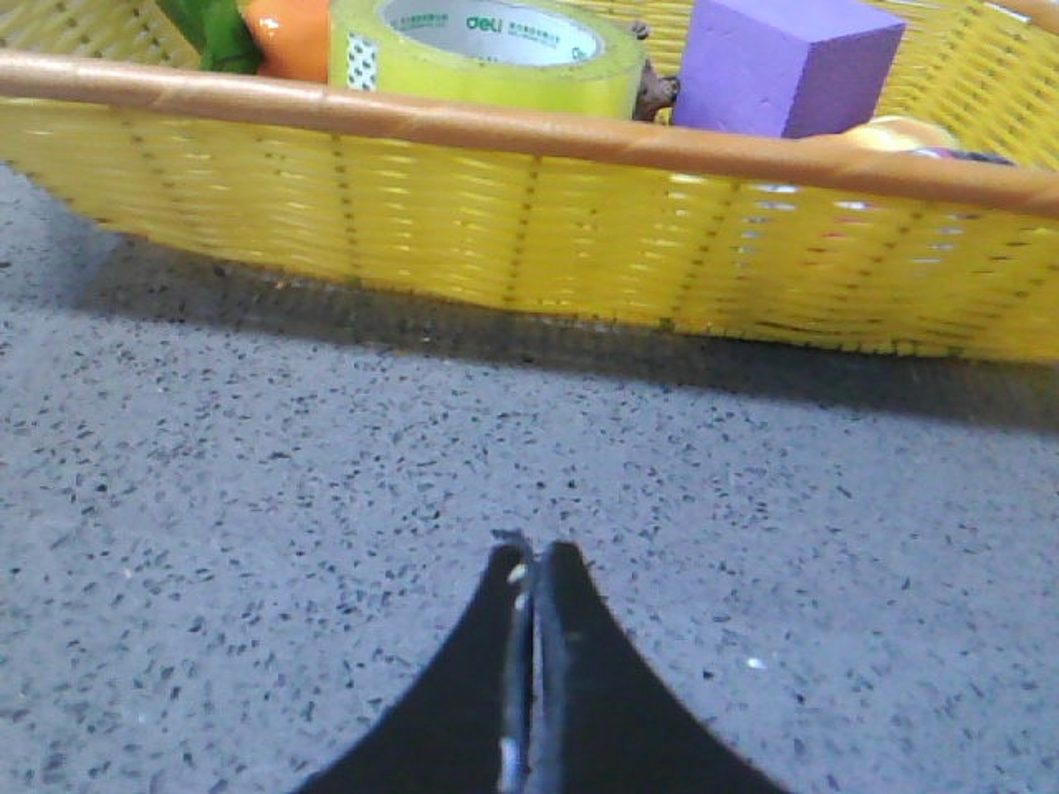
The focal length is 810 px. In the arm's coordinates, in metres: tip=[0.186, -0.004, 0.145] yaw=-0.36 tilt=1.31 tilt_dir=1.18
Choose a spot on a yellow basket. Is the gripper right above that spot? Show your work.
Yellow basket: pixel (517, 210)
Going straight down, the gripper lands at: (513, 760)
Offset right in the picture ≈ -0.005 m
Offset up in the picture ≈ 0.103 m
Picture right, in the arm's axes = (cos(yaw), sin(yaw)) = (cos(-0.36), sin(-0.36)) = (0.936, -0.352)
Picture up, in the arm's axes = (-sin(yaw), cos(yaw)) = (0.352, 0.936)
Move = offset right × picture right + offset up × picture up = -0.005 × (0.936, -0.352) + 0.103 × (0.352, 0.936) = (0.032, 0.098) m
New position = tip + move = (0.186, -0.004) + (0.032, 0.098) = (0.218, 0.094) m
Distance to move = √(0.032² + 0.098²) = 0.103 m
Lined up (within 0.02 m)? 0.103 ≥ 0.02, so no
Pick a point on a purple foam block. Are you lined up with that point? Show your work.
Purple foam block: pixel (770, 66)
Going straight down, the gripper lands at: (513, 760)
Offset right in the picture ≈ 0.094 m
Offset up in the picture ≈ 0.248 m
Picture right, in the arm's axes = (cos(yaw), sin(yaw)) = (cos(-0.36), sin(-0.36)) = (0.936, -0.352)
Picture up, in the arm's axes = (-sin(yaw), cos(yaw)) = (0.352, 0.936)
Move = offset right × picture right + offset up × picture up = 0.094 × (0.936, -0.352) + 0.248 × (0.352, 0.936) = (0.175, 0.199) m
New position = tip + move = (0.186, -0.004) + (0.175, 0.199) = (0.361, 0.195) m
Distance to move = √(0.175² + 0.199²) = 0.265 m
Lined up (within 0.02 m)? 0.265 ≥ 0.02, so no
